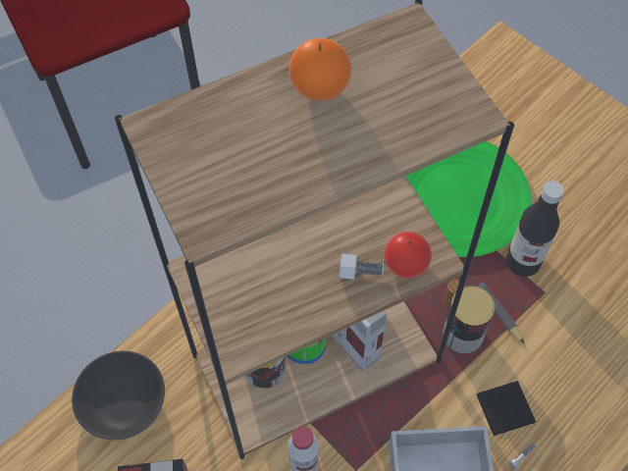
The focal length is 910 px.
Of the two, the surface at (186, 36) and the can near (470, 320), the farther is the surface at (186, 36).
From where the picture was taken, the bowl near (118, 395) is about 1.44m away.
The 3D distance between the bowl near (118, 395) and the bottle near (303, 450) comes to 0.34m.
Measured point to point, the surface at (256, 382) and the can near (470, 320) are 0.34m apart.
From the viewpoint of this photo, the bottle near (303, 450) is 1.29m away.
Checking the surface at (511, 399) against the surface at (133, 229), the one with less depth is the surface at (511, 399).
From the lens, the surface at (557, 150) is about 1.67m away.
